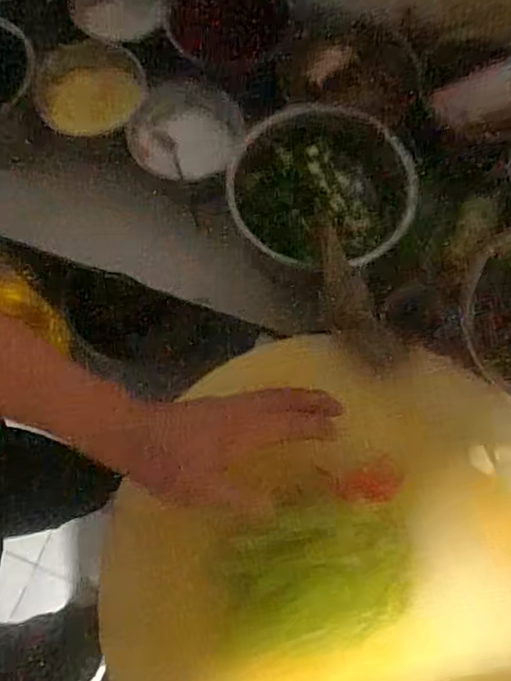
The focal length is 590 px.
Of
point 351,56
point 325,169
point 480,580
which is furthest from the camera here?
point 351,56

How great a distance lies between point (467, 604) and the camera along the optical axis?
49.4 cm

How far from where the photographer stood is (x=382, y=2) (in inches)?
22.86

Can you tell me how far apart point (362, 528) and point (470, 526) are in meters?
0.102

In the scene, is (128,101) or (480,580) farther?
(128,101)

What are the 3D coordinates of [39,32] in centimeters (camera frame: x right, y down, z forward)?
(-24.0, -34.2, 63.2)

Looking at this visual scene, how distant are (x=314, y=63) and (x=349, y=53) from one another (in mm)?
42

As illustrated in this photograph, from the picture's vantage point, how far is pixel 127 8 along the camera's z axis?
60.2cm

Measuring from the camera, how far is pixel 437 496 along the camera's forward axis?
0.514 metres

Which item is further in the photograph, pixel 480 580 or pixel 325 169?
pixel 325 169

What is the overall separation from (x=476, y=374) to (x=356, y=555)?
197 millimetres

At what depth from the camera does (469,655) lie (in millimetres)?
481

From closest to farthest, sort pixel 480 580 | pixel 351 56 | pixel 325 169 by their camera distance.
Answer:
pixel 480 580 < pixel 325 169 < pixel 351 56

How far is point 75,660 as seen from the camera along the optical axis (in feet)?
1.557

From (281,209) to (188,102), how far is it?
0.566 feet

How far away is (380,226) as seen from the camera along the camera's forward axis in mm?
586

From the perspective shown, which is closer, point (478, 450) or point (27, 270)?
point (478, 450)

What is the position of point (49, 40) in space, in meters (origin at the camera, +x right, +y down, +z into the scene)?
(-0.229, -0.334, 0.634)

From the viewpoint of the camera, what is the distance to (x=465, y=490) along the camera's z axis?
20.17 inches

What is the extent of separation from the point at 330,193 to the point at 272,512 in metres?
0.310

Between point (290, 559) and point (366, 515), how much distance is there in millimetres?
69

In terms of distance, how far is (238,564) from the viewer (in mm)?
476

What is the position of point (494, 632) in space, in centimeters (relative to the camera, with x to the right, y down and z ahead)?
(18.6, 22.7, 48.4)
